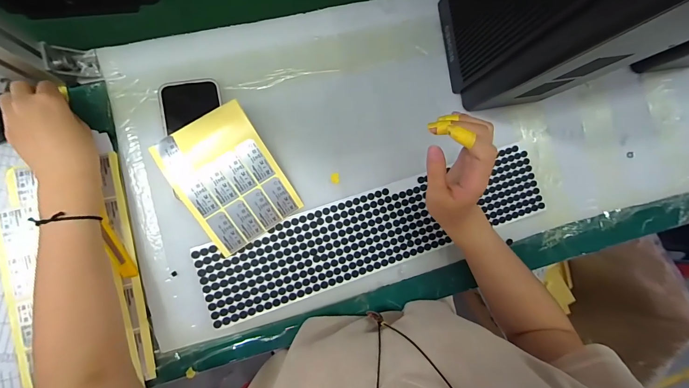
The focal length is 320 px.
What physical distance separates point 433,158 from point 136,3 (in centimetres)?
43.4

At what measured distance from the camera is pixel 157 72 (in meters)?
0.408

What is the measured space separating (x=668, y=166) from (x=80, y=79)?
84.2 cm

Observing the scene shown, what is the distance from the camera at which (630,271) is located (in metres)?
0.912

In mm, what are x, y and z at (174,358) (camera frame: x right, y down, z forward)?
(-215, 208, 404)

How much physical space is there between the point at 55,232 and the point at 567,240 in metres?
0.645

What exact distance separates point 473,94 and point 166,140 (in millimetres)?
398

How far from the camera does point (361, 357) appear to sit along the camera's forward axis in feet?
0.935

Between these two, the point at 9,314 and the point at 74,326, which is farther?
the point at 9,314

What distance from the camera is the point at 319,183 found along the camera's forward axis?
1.426 feet

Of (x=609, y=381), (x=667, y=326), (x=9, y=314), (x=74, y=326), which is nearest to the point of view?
(x=609, y=381)

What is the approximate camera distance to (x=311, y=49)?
1.439 feet

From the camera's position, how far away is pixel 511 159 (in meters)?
0.469

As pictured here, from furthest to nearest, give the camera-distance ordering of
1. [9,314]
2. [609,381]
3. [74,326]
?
[9,314] > [74,326] > [609,381]

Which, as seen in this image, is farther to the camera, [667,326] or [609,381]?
[667,326]

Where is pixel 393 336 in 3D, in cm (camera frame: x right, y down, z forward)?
(4.8, 14.1, 31.4)

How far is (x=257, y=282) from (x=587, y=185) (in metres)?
0.510

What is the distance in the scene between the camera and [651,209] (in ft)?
1.646

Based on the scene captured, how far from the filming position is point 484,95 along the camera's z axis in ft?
1.366

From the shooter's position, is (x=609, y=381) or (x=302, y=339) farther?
(x=302, y=339)

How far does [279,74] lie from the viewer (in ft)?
1.420

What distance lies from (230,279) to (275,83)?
0.265 metres

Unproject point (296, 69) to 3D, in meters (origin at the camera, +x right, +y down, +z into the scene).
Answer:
(-0.065, -0.169, 0.435)
